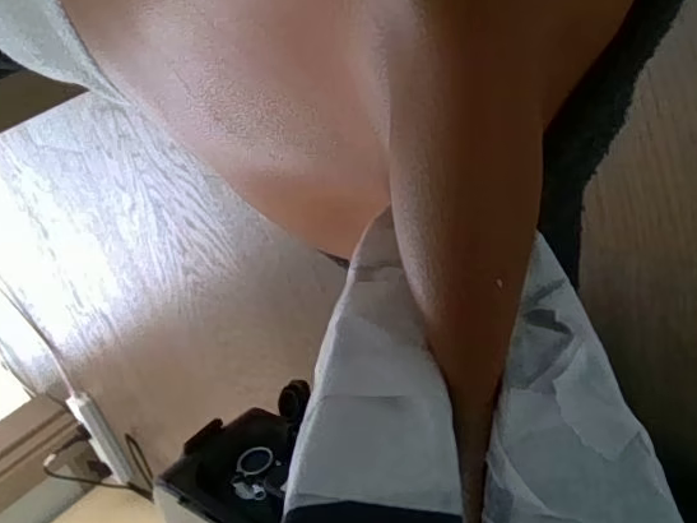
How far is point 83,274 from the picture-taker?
4.147ft

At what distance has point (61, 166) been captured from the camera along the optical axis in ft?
3.511

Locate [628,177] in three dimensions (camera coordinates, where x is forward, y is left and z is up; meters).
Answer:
(0.456, -0.157, 0.047)

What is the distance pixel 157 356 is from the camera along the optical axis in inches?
48.03

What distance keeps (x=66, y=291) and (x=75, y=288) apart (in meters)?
0.070

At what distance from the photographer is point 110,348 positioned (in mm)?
1387

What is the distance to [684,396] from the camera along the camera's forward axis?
513mm

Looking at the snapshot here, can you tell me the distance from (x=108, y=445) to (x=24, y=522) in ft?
0.946

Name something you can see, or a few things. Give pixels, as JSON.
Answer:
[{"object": "black box", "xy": [215, 464]}]

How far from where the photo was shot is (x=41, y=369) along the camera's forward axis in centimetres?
188.3

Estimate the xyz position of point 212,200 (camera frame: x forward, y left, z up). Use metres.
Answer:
(0.823, 0.135, 0.060)

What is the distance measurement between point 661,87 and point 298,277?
1.411 ft

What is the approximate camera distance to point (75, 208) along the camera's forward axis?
1119mm

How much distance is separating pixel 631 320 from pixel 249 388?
0.601 metres

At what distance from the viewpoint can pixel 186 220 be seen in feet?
2.918
